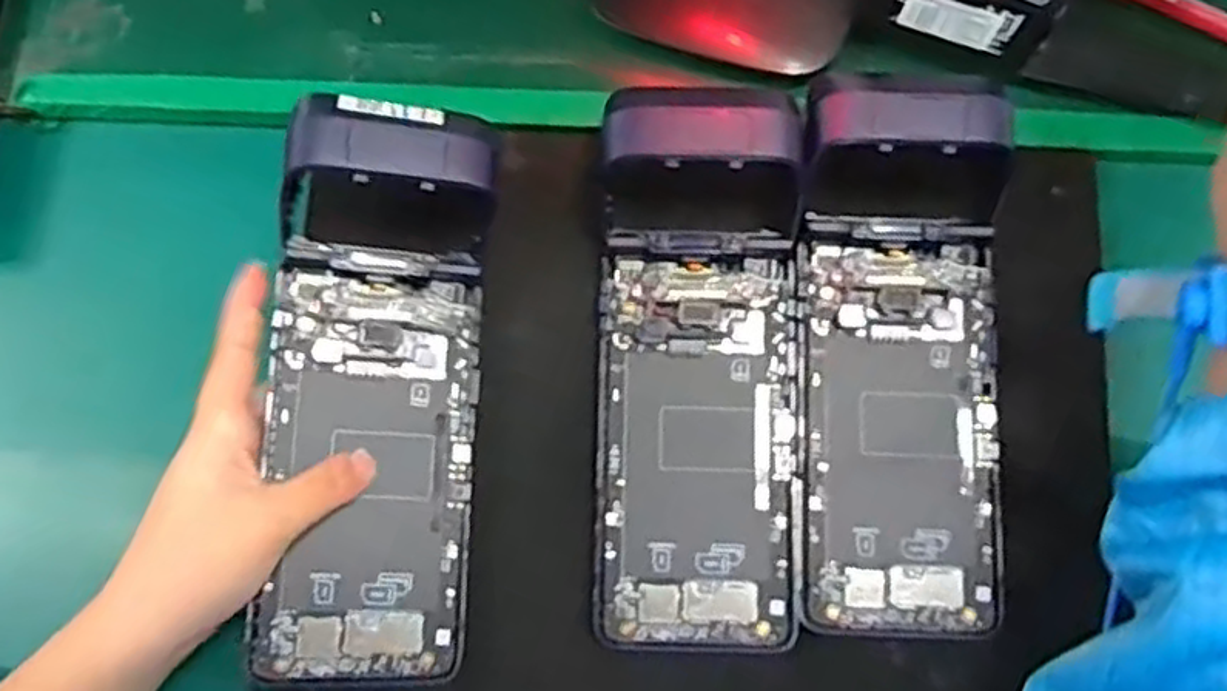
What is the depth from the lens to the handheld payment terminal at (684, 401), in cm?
37.6
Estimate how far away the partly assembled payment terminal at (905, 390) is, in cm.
38.6
